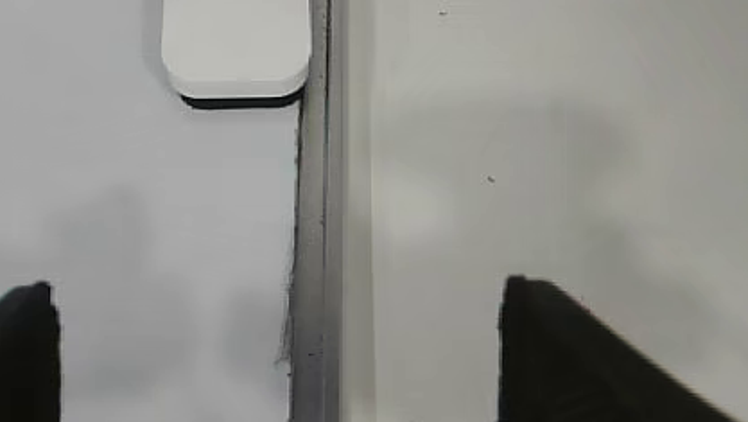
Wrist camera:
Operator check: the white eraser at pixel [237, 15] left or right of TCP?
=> left
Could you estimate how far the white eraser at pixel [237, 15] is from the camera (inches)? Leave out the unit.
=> 15.2
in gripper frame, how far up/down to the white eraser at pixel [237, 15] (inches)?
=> down by 1.2
